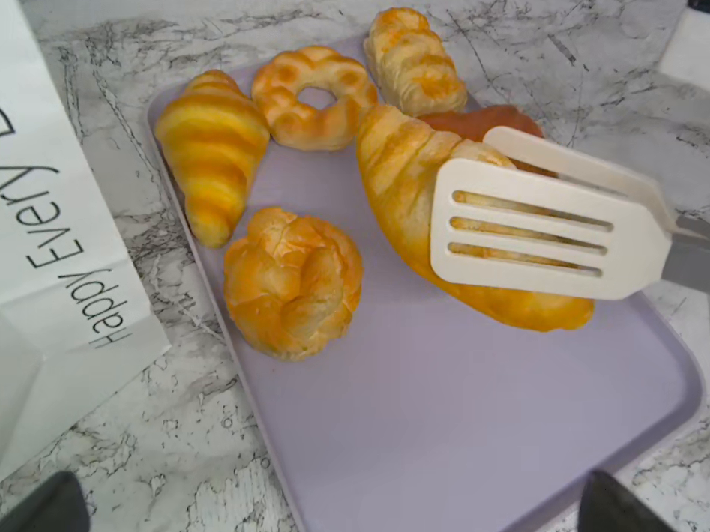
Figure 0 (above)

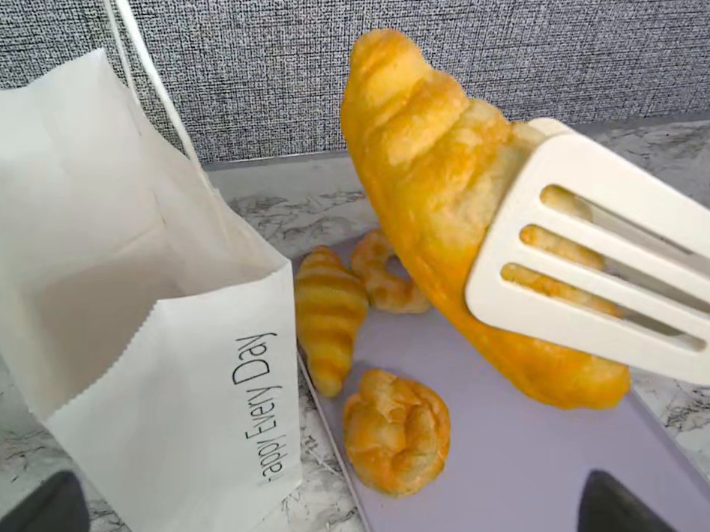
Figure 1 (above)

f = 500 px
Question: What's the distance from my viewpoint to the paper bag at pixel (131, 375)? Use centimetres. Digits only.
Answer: 20.6

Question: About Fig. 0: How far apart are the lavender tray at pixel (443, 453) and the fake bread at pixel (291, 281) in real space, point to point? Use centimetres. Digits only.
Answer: 12.8

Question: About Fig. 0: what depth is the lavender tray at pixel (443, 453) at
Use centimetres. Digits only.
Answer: 29.2

